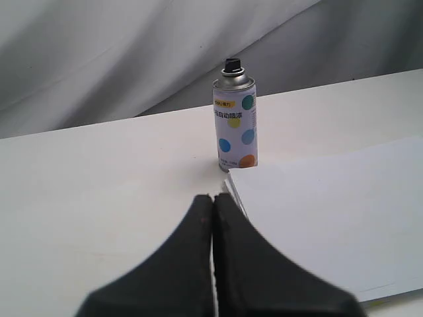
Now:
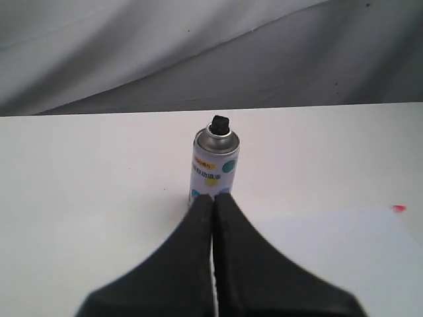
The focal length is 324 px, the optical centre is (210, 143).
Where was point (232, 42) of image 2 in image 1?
[243, 52]
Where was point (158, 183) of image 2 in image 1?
[189, 154]
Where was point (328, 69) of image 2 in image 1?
[341, 65]
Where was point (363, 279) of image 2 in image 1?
[408, 194]
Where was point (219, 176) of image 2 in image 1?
[240, 113]
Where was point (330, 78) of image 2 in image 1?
[346, 73]
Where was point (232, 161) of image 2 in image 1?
[251, 96]
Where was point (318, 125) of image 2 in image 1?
[337, 95]
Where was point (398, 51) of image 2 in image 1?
[406, 36]
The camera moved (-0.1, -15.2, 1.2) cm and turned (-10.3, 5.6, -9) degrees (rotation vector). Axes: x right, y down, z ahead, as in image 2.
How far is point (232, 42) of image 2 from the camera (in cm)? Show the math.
Same point in image 1: (243, 52)
Lens distortion: small
Corrected for the turn = (243, 52) rotated by (10.3, -5.6, 9) degrees = (232, -9)
Parallax in y = -9 - 42 = -51 px
Pixels from centre = -9 - 143 = -152 px
Depth = (focal length * move down - pixels from centre * move ahead) / parallax = (324 * (-15.2) - (-152) * 1.2) / (-51) = (-4924.8 - (-182.4)) / (-51) = -4742.4 / (-51) = 93.0 cm
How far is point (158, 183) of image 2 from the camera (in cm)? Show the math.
Same point in image 1: (189, 154)
Lens distortion: small
Corrected for the turn = (189, 154) rotated by (10.3, -5.6, 9) degrees = (160, 89)
Parallax in y = 89 - 183 = -94 px
Pixels from centre = 89 - 143 = -54 px
Depth = (focal length * move down - pixels from centre * move ahead) / parallax = (324 * (-15.2) - (-54) * 1.2) / (-94) = (-4924.8 - (-64.8)) / (-94) = -4860 / (-94) = 51.7 cm
